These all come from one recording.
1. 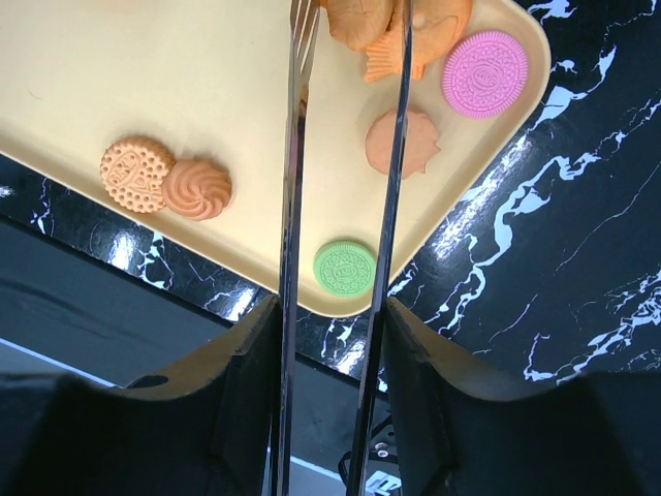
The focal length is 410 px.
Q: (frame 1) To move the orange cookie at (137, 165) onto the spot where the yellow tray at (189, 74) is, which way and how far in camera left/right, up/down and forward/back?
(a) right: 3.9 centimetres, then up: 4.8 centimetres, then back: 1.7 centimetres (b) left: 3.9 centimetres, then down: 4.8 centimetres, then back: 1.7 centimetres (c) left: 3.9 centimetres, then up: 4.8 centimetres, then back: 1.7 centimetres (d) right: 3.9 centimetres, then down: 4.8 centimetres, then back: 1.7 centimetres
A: a
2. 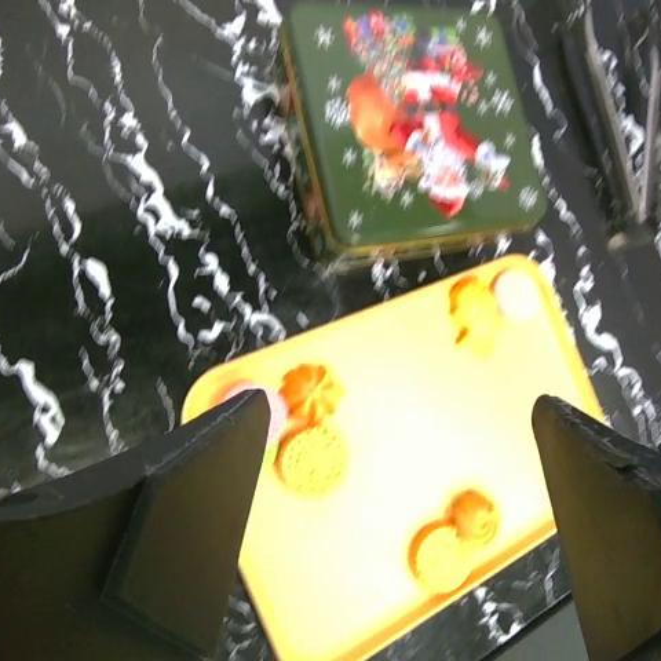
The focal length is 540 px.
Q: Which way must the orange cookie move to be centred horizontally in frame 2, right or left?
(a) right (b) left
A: b
